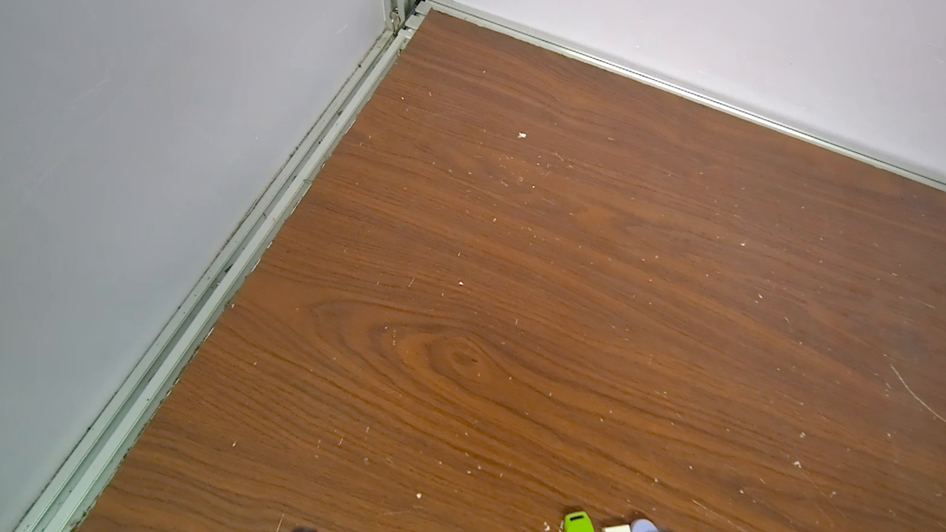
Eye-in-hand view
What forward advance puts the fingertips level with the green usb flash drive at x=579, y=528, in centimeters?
11.5 cm along the approach axis.

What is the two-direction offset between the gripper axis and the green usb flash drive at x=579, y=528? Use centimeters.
Move 6.3 cm to the right and 16.3 cm down.

